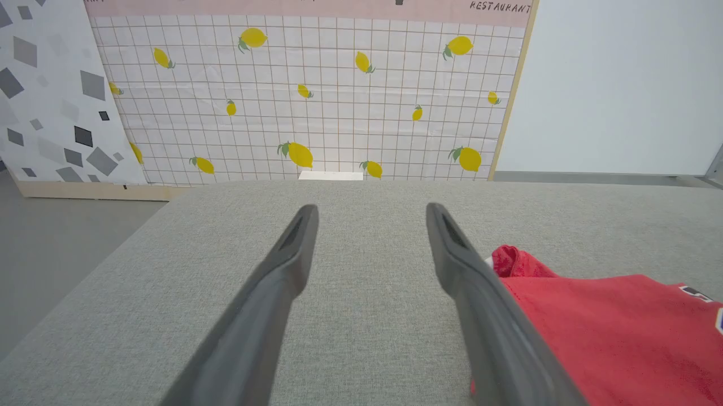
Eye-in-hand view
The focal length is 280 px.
[request] Would you say the garment at 598,332 sits under 36 centimetres away from the camera? True or false?
[reply] True.
[request] Find the difference in distance from the camera, the spot at 296,204 versus the spot at 81,341. Don't use digits.
[reply] Seventeen centimetres.
[request] quick q: the spot at 448,127 farther from cam than the spot at 74,333? True or false?
[reply] True.
[request] Camera distance of the spot at 217,227? Don't use digits.
[reply] Thirty-four centimetres.
[request] Could you estimate how far the spot at 650,141 is from the camera? Don't use digits.
[reply] One hundred ten centimetres.
[request] What's the distance from my viewpoint to the spot at 143,32? Don't use digits.
[reply] Seventy-five centimetres.
[request] Q: distance between the spot at 81,341 and the garment at 598,332? Don't use digits.
[reply] Thirty-eight centimetres.
